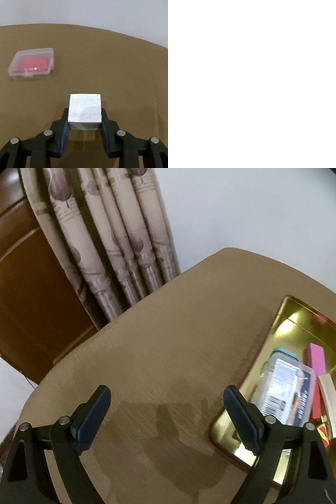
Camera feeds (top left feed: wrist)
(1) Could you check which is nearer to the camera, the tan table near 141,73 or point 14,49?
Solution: The tan table near 141,73
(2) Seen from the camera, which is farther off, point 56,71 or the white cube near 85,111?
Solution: Point 56,71
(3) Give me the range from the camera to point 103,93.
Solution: 15.4 cm
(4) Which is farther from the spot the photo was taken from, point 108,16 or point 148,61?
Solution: Point 108,16
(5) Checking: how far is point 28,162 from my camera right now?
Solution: 9.1 cm
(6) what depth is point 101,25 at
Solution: 31.9 cm
